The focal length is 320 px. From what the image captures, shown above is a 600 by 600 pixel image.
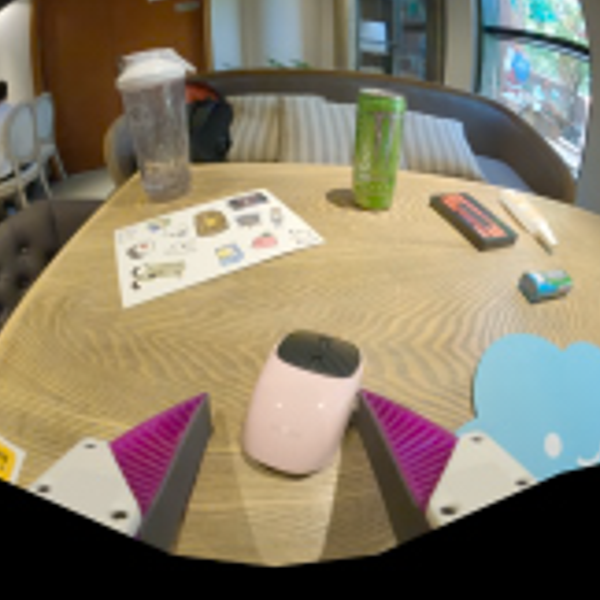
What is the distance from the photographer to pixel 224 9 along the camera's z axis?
1.799 metres

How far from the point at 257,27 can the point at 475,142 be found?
6.634 feet

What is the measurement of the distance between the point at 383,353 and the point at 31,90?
3530 millimetres

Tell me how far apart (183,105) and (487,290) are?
42.9 centimetres

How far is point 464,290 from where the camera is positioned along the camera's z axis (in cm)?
29.2

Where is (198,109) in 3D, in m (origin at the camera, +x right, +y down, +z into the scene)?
(-0.418, -0.797, 1.142)

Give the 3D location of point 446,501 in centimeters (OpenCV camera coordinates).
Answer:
(4.1, 5.6, 6.9)

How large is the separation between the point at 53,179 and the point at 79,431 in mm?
3658

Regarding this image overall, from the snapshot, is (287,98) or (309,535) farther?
(287,98)

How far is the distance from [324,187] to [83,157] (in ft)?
10.851

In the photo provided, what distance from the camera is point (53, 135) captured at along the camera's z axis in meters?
2.073

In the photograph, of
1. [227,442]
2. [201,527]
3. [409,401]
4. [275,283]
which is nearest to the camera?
[201,527]

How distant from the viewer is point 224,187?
1.469 feet

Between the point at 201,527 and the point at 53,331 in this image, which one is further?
the point at 53,331

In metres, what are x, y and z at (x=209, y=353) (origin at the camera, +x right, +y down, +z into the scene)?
(-0.068, 0.041, 0.237)

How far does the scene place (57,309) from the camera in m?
0.261

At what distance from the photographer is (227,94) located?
4.051ft

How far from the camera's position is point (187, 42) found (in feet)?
6.584

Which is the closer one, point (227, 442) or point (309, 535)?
point (309, 535)

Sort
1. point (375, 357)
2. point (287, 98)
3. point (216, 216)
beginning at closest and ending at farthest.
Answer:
point (375, 357) < point (216, 216) < point (287, 98)

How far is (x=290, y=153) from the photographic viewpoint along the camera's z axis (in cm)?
100.7

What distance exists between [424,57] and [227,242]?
2806 millimetres

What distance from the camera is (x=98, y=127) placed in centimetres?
235.9
